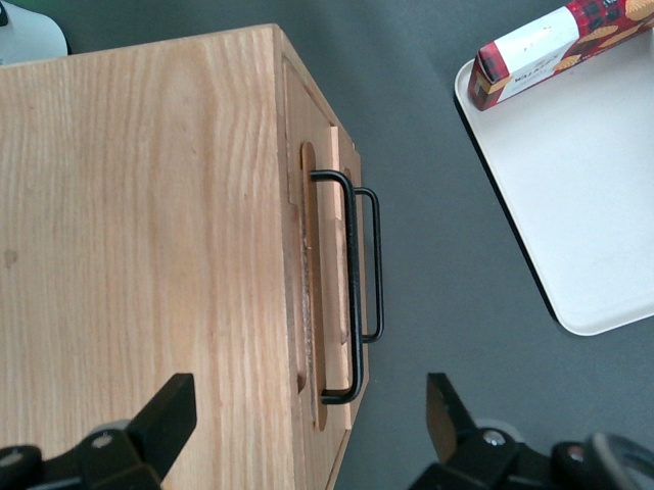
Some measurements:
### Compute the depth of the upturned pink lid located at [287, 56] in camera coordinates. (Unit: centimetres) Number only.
No upturned pink lid in this image

### Is the spot at [526, 70] more than 17 centimetres from where the picture was taken?
Yes

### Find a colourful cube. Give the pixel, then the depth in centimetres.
Colourful cube not visible

### Can you see a handle?
Yes

### I want to know how far the spot at [62, 139] is from the camera. (Unit: centimetres) Number only.
25.9

